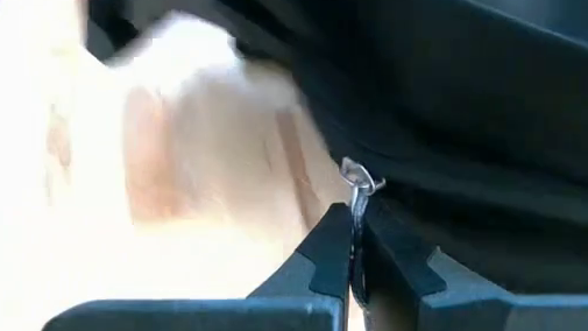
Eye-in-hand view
- Checking: how far is the spot at [273, 161] from my camera right now? Tell me briefly.
- It's roughly 209 mm from the lens.
- Which of the spot at [380, 304] and the spot at [133, 93] is at the front, depth-wise? Tell me briefly.
- The nearer one is the spot at [380, 304].
- If I'm looking through this camera, how far away is the spot at [177, 27]? Tell me briefly.
- Depth: 243 mm.
